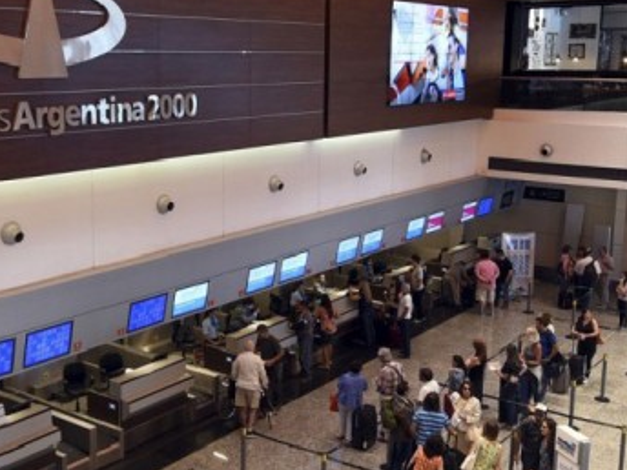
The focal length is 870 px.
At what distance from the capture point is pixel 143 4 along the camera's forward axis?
10.1 m

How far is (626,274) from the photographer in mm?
17364

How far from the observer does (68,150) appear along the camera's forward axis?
375 inches

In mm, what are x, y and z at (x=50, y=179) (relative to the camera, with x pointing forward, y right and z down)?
(9876, -2982, -629)

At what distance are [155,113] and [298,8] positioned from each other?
3.21m

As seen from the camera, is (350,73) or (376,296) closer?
(350,73)

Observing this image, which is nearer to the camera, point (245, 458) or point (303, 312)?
point (245, 458)

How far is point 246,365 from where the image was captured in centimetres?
1171

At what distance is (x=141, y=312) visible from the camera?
1115cm

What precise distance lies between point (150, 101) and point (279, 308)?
6.37m

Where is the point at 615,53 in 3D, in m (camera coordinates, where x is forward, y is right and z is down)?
(19.42, 6.69, -4.02)

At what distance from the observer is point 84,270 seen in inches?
412

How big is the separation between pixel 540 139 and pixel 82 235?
10933 millimetres

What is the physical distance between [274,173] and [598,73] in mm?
9489

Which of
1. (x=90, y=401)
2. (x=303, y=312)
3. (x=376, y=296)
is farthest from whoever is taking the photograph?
(x=376, y=296)

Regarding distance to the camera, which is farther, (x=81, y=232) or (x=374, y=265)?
(x=374, y=265)

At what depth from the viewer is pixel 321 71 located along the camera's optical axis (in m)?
13.2

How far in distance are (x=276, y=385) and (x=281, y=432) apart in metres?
1.73

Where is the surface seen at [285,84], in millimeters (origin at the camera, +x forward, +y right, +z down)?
(12540, -406, -2157)

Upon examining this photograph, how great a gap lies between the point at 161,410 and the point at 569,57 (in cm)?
1308

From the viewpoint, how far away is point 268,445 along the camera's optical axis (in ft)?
38.3

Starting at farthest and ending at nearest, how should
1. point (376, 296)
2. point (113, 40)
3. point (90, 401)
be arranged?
point (376, 296), point (90, 401), point (113, 40)

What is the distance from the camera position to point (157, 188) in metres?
11.2
